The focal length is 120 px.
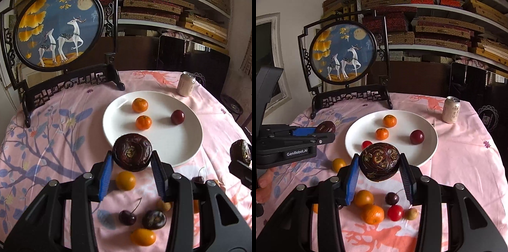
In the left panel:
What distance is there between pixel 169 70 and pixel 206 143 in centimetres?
96.4

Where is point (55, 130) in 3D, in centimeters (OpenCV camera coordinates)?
(-19.7, 1.3, 29.3)

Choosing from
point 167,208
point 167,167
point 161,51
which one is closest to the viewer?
point 167,167

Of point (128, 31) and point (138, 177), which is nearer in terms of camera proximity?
point (138, 177)

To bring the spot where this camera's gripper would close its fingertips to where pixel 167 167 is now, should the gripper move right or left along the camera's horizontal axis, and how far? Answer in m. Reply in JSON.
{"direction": "right", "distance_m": 0.027}

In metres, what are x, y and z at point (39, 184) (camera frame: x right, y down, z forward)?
(-0.194, 0.130, 0.189)

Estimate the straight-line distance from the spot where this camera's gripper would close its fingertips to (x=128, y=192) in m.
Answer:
0.12

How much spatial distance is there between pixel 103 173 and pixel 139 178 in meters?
0.15

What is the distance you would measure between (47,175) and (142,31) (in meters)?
1.25

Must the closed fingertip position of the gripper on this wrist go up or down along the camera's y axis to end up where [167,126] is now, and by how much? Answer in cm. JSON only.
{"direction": "up", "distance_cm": 3.1}

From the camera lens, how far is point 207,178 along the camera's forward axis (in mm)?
205

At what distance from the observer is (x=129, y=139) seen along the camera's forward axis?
11.9cm

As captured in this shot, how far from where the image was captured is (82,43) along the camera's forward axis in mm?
305

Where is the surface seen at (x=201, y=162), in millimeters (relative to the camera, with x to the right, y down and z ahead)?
(179, 90, 231)

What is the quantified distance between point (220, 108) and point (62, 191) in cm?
53.2

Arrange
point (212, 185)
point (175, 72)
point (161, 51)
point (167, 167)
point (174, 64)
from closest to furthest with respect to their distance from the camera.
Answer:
point (212, 185)
point (167, 167)
point (175, 72)
point (161, 51)
point (174, 64)

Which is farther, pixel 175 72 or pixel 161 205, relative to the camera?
pixel 175 72

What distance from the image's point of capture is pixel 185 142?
269 mm

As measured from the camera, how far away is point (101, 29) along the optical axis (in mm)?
302

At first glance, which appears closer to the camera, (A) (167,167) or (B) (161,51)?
(A) (167,167)

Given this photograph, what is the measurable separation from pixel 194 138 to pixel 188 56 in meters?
1.04

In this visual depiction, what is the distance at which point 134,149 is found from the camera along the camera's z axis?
0.374ft

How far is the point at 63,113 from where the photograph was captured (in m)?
0.33

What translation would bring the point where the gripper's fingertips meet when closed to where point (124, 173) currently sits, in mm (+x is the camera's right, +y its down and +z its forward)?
(-10, 52, 65)

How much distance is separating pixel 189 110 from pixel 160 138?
132 millimetres

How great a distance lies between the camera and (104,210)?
173 millimetres

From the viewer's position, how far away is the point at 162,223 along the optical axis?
141 mm
